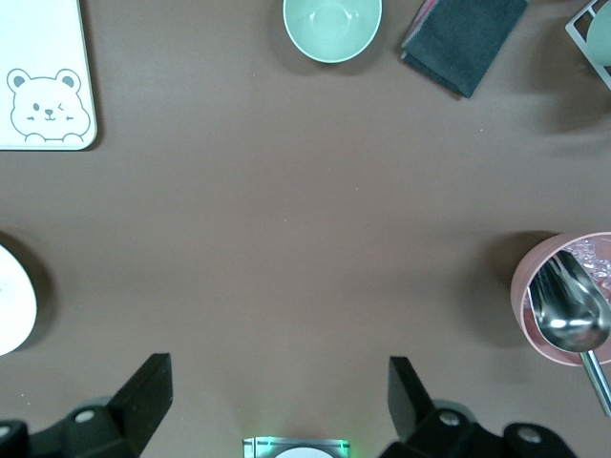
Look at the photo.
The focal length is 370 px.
In camera coordinates, the metal ladle at column 571, row 312 has a depth of 52.7cm.
From the lens, the surface at column 523, row 44 is about 50.0cm away.
Along the camera's viewing axis, the surface at column 337, row 391 is 64.3cm out.
A string stretched from the surface at column 51, row 85 to the metal ladle at column 571, row 312 would measure 81.3cm.
